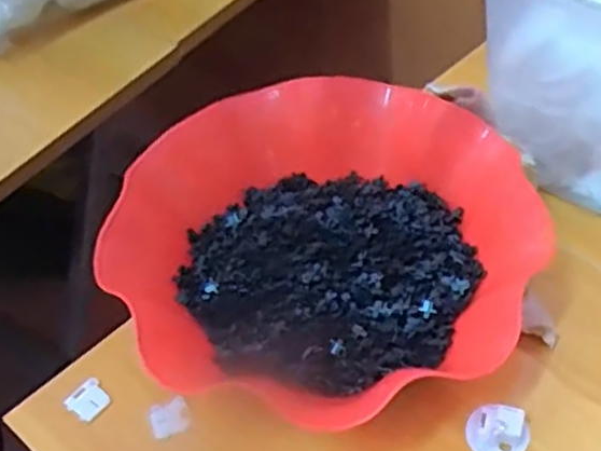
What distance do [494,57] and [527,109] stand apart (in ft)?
0.116

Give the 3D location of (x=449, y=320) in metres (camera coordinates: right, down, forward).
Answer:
(0.079, 0.050, 0.378)

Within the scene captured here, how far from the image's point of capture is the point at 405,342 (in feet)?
1.226

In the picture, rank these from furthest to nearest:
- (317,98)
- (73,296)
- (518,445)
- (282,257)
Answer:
(73,296) > (317,98) > (282,257) > (518,445)

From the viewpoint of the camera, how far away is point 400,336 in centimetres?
37.7

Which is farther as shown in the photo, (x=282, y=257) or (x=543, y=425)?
(x=282, y=257)

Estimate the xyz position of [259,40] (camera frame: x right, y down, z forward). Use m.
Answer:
(-0.036, -0.171, 0.721)

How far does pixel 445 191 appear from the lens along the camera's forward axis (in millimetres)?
428

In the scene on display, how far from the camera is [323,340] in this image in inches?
15.18

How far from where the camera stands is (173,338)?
36.1cm

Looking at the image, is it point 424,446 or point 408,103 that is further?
point 408,103

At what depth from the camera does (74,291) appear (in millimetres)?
835

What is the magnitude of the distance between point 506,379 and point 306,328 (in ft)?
0.363

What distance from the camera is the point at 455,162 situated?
42.2 cm

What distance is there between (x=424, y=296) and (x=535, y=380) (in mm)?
75

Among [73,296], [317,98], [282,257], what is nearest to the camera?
[282,257]

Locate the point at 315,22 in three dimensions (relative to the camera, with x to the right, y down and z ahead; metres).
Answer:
(0.017, -0.199, 0.758)

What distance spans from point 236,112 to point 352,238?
9.7cm

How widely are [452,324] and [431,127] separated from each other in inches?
4.74

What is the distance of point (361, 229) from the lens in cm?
41.7

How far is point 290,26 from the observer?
2.422ft

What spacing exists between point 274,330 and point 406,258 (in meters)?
0.089

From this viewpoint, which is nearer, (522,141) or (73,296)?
(522,141)
